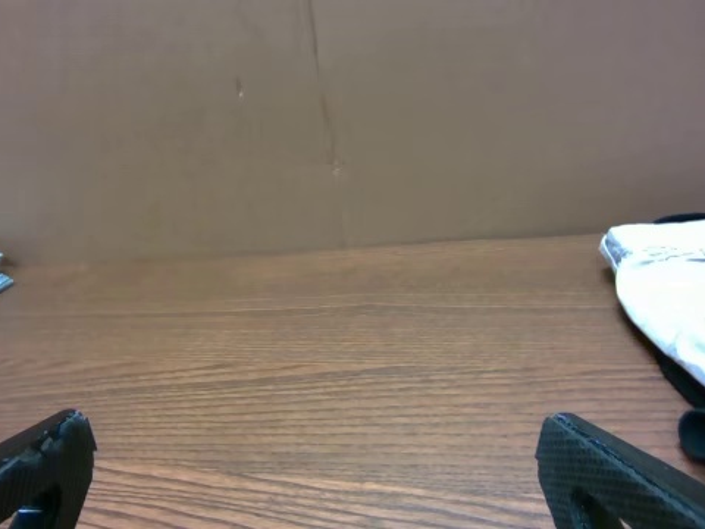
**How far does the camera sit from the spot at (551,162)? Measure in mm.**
560

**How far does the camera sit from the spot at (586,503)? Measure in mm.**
85

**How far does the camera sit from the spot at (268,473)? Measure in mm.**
321

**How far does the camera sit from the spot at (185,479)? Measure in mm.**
323

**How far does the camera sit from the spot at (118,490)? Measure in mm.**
320

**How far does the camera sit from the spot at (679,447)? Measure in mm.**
307

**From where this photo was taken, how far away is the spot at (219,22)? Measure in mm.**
524

